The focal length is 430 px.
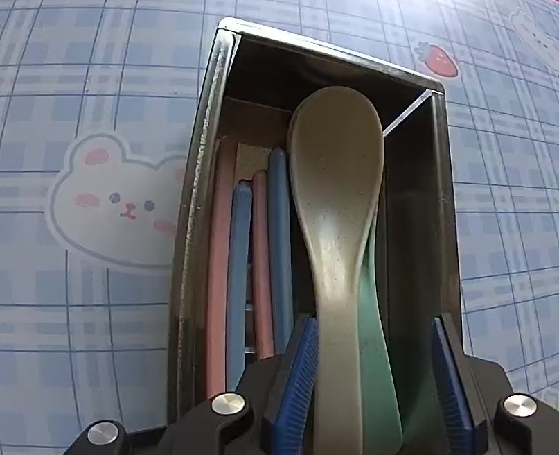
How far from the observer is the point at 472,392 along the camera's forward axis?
0.080m

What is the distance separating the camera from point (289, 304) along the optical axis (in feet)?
0.494

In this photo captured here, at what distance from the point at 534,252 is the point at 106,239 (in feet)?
0.702

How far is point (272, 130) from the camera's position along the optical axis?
0.177m

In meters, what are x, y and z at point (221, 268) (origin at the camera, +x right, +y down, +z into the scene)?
(-0.021, 0.015, 0.154)

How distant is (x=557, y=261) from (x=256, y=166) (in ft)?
0.595

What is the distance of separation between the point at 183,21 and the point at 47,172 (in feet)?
0.309

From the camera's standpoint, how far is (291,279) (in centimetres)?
15.6

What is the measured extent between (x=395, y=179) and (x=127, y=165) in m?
0.113

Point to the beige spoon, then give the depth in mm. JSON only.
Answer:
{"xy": [336, 196], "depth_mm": 150}

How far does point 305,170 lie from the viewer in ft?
0.499

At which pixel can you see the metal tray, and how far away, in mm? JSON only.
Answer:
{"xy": [207, 184], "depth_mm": 126}

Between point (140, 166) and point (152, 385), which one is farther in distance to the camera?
point (140, 166)

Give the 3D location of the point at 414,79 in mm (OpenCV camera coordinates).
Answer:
(54, -61, 161)

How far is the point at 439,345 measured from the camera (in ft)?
0.329

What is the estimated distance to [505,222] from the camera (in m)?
0.207

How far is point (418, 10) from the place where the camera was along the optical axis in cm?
23.7

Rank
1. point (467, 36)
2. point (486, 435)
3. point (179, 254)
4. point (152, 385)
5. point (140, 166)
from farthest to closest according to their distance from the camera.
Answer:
point (467, 36) → point (140, 166) → point (152, 385) → point (179, 254) → point (486, 435)

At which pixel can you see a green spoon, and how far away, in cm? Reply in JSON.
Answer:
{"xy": [382, 378], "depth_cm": 14.3}

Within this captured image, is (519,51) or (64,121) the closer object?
(64,121)
